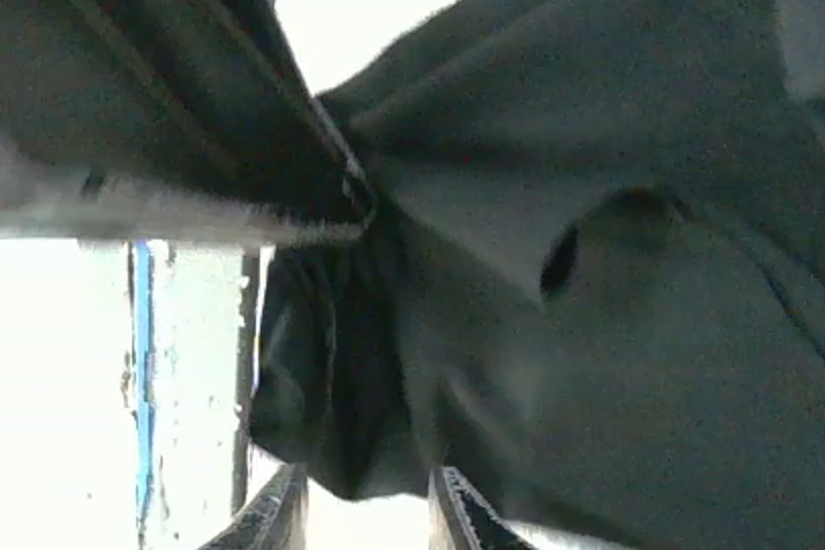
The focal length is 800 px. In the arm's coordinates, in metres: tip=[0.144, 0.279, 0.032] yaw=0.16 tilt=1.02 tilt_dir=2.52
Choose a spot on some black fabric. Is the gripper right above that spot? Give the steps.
Black fabric: at (687, 283)
Spot straight below the gripper: (459, 463)
Offset right in the picture ≈ 0.046 m
Offset up in the picture ≈ 0.040 m
Picture right, in the arm's axes = (cos(yaw), sin(yaw)) = (cos(0.16), sin(0.16)) = (0.987, 0.159)
Picture up, in the arm's axes = (-sin(yaw), cos(yaw)) = (-0.159, 0.987)
Move = offset right × picture right + offset up × picture up = 0.046 × (0.987, 0.159) + 0.040 × (-0.159, 0.987) = (0.039, 0.047) m
Goal = tip + move = (0.144, 0.279) + (0.039, 0.047) = (0.183, 0.326) m
Distance to move = √(0.039² + 0.047²) = 0.061 m
Lined up (within 0.02 m)? 0.061 ≥ 0.02, so no
